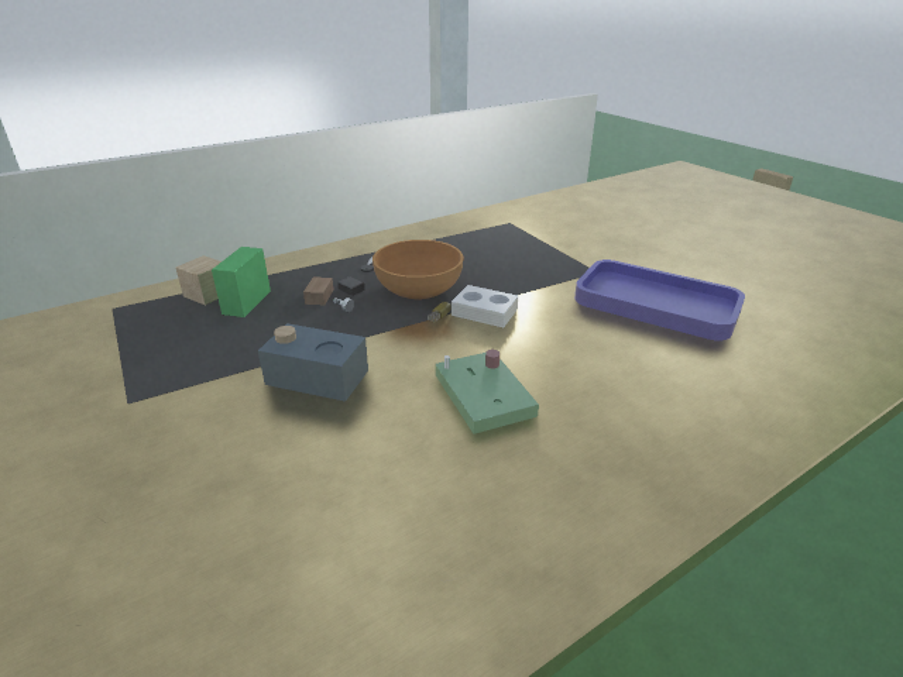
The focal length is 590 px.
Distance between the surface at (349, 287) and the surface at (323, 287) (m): 0.038 m
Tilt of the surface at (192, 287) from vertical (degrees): 1 degree
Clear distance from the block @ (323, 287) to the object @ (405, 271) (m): 0.067 m
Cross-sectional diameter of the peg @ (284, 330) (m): 0.024 m
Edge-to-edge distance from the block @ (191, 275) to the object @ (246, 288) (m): 0.021 m
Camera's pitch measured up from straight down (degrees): 58 degrees
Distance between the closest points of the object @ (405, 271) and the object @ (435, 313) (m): 0.017 m
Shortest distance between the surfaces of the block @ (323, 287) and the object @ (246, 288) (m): 0.063 m
